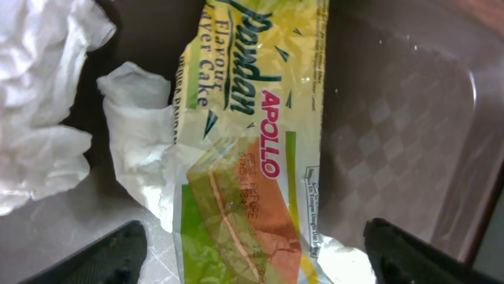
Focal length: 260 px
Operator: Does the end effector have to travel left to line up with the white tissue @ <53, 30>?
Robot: Yes
